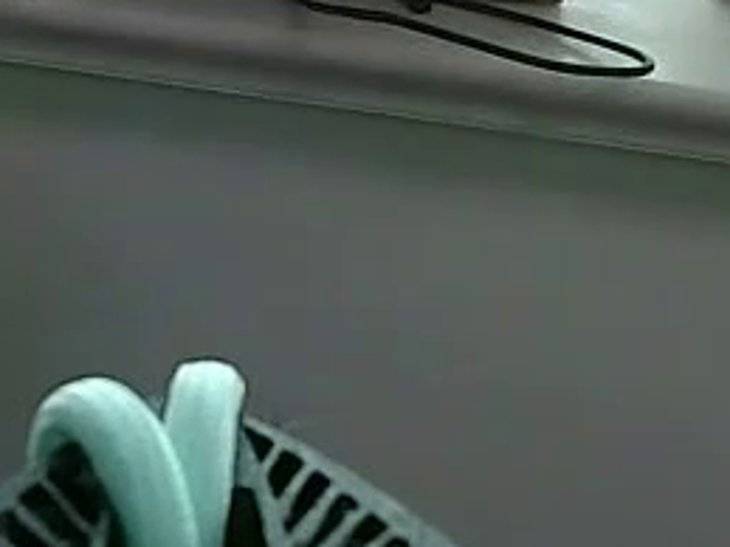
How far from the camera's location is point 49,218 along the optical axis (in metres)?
0.47

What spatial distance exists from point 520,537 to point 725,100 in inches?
8.56

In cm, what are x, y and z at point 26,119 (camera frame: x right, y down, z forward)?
(-12.0, -5.5, 44.4)

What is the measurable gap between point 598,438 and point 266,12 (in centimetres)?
21.2

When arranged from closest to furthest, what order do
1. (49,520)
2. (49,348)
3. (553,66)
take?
1. (49,520)
2. (553,66)
3. (49,348)

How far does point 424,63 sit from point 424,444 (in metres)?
0.17

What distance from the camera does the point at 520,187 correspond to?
1.436ft

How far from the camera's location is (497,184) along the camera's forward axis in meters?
0.44

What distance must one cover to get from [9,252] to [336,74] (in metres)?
0.16

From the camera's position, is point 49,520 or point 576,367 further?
point 576,367

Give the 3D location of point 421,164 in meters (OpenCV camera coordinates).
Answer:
(0.019, -0.037, 0.436)

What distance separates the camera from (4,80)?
0.43 m

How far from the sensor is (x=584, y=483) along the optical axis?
517 mm

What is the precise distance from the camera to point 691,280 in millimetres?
453

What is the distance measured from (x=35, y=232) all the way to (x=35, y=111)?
0.05 metres

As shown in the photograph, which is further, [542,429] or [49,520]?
[542,429]

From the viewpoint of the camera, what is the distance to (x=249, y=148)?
44.0 cm

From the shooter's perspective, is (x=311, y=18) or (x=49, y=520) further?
(x=311, y=18)

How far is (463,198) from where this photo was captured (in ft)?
1.45

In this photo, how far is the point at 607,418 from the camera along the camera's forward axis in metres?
0.49

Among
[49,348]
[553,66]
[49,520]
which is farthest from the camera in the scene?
[49,348]

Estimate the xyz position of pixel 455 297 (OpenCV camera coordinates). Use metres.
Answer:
(0.033, 0.009, 0.470)

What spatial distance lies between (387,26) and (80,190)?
5.11 inches
